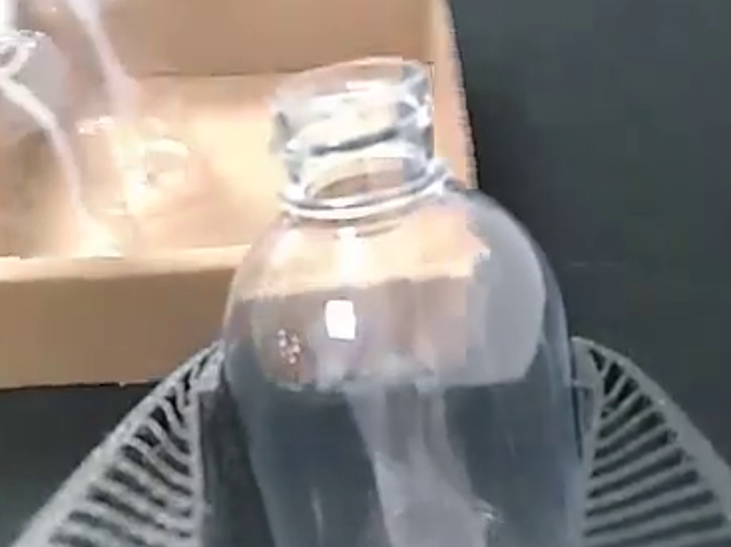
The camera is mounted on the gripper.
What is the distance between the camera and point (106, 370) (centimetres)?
Somewhere near 26.4 centimetres.
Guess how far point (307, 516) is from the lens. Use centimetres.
Close to 11.4 centimetres.
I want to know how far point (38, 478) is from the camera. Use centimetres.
The camera is 25.3 centimetres from point (38, 478).
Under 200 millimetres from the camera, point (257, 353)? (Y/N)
Y
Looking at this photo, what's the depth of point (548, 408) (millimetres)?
110 millimetres, roughly.
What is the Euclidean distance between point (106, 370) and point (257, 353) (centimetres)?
Around 16.7 centimetres.
